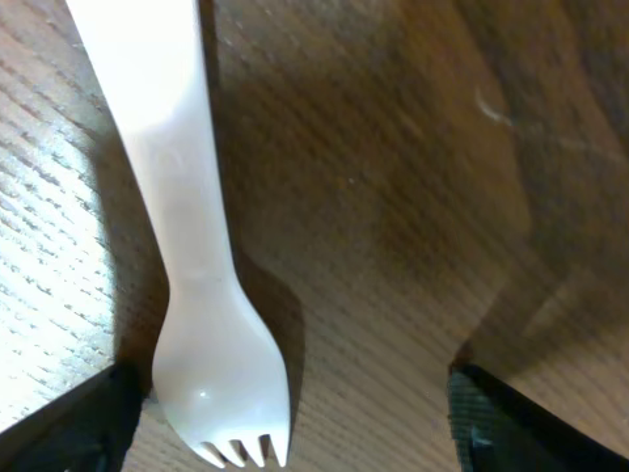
Question: Need to know: does aligning with the fork at (219, 362) require a leftward move of the jaws? (Y/N)
Answer: Y

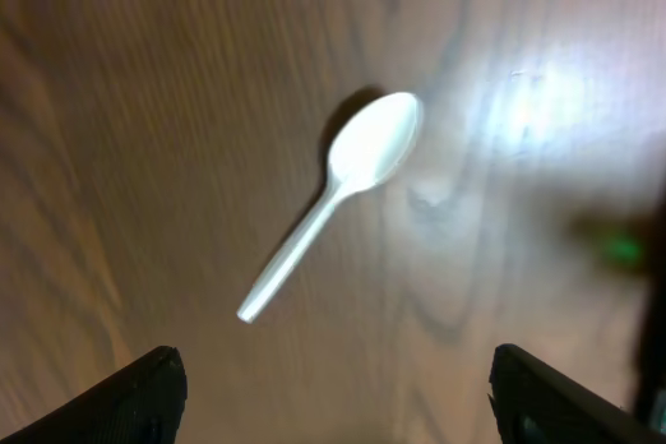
Question: Need to know: does aligning with the spoon at (375, 139) require a leftward move of the jaws? (Y/N)
Answer: N

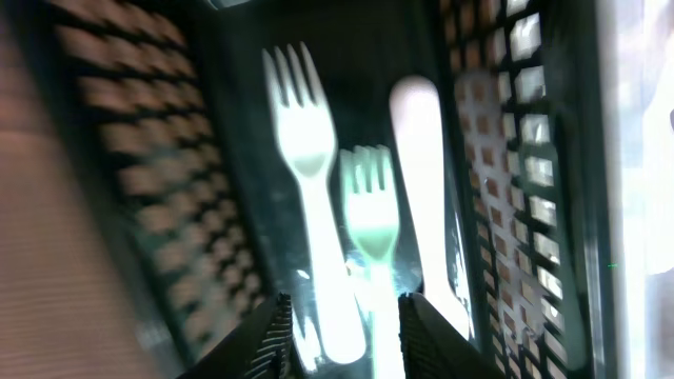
Question: Need to know: does aligning with the pale utensil at (300, 112) require a leftward move of the jaws? (Y/N)
Answer: Y

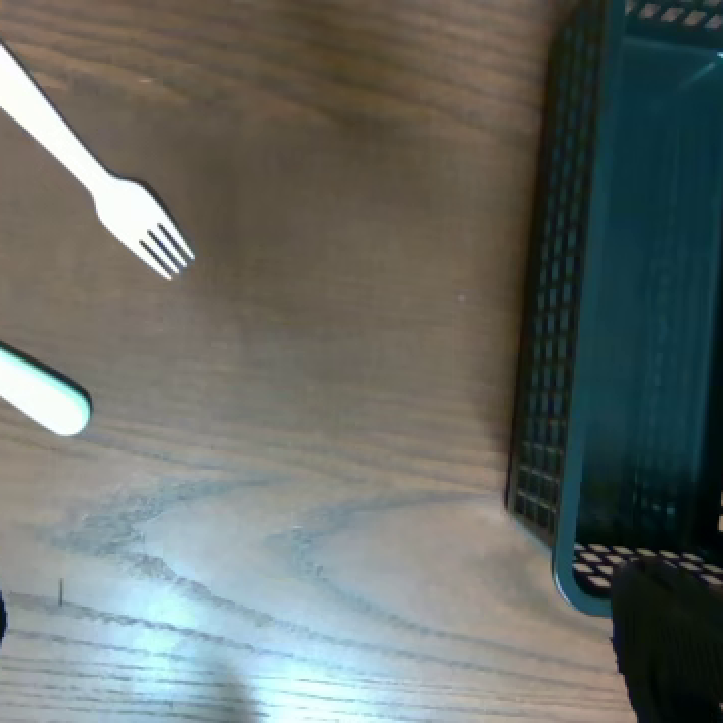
Question: Need to know: does aligning with the black basket at (713, 268) require a leftward move of the jaws? (Y/N)
Answer: N

